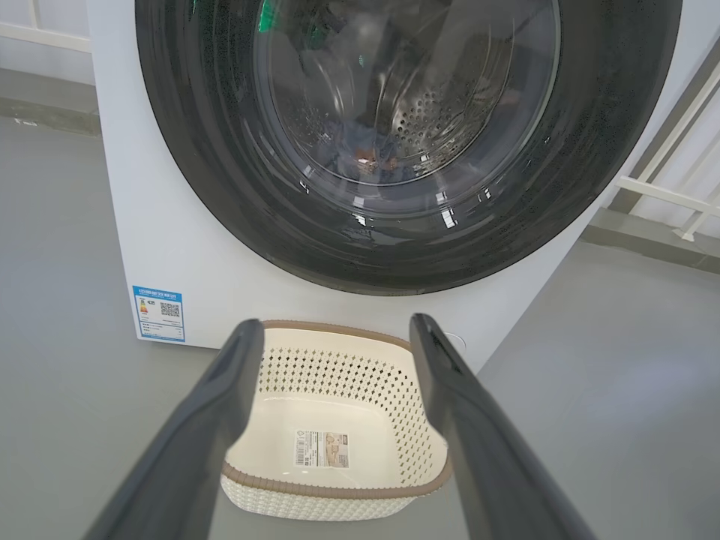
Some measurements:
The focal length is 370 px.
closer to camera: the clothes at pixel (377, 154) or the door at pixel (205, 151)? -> That's the door.
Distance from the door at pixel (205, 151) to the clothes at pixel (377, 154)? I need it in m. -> approx 0.184m
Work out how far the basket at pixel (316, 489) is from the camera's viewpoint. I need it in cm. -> It's 34.8cm away.
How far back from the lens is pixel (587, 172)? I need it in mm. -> Around 384mm.
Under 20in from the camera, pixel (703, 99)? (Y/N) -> N
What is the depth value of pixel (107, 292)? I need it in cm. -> It's roughly 60.2cm from the lens.
